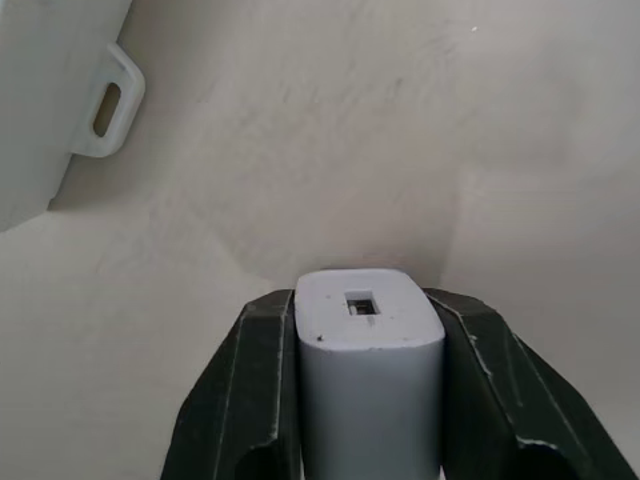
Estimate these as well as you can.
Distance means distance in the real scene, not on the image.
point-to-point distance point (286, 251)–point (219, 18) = 0.05 metres
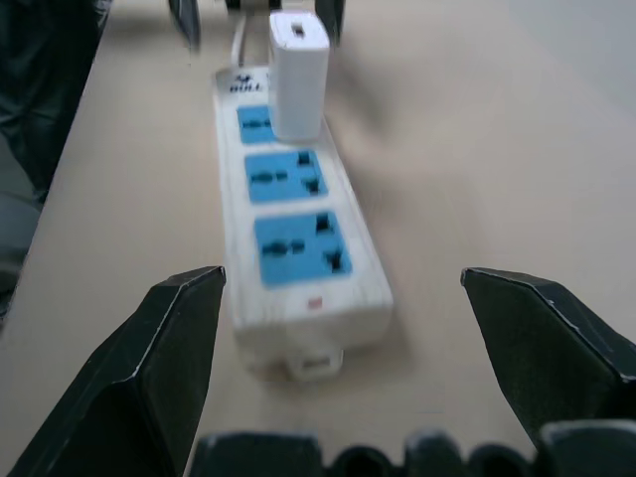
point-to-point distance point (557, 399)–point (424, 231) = 0.14 metres
